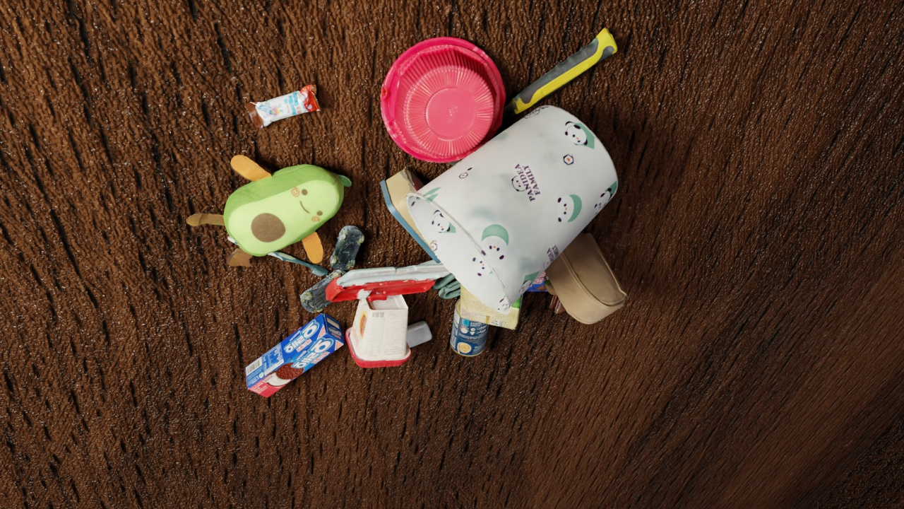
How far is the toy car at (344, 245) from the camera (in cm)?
113.5
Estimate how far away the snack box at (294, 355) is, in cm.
126.5
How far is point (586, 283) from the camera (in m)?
1.179
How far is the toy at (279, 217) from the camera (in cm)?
101.4
